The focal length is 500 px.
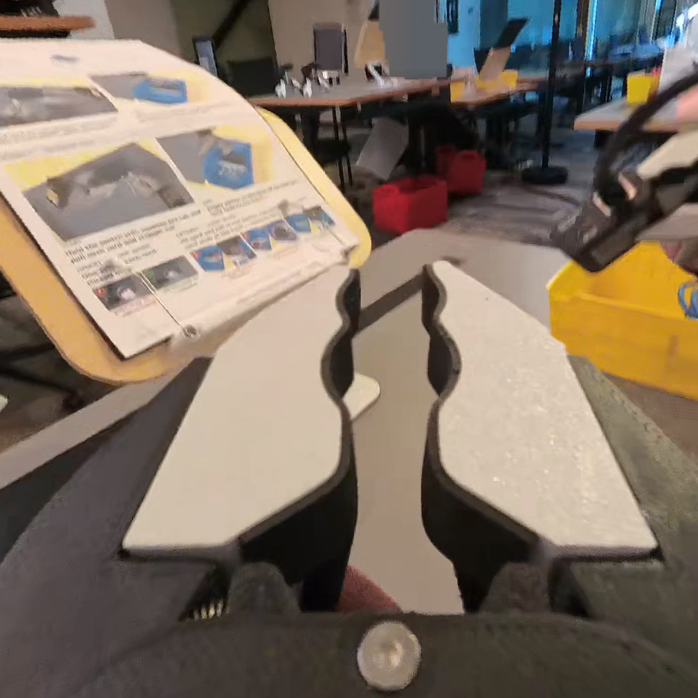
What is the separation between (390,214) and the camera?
3080 millimetres

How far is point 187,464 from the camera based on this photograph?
3.03 inches

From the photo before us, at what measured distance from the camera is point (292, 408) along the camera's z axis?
0.278ft

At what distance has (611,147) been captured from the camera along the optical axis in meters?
0.23

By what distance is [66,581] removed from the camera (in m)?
0.07

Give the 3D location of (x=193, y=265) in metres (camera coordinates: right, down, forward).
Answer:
(-0.136, -0.078, 0.459)

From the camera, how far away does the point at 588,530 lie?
6.4 centimetres

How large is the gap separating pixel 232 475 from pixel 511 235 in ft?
10.09

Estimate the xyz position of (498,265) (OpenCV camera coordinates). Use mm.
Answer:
(280, -157, 882)

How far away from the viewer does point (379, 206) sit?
310.2 centimetres

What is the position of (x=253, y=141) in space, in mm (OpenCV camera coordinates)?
(-104, -238, 558)

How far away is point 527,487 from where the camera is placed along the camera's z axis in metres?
0.07

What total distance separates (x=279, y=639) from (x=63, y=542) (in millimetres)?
33

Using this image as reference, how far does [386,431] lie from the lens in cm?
55.0
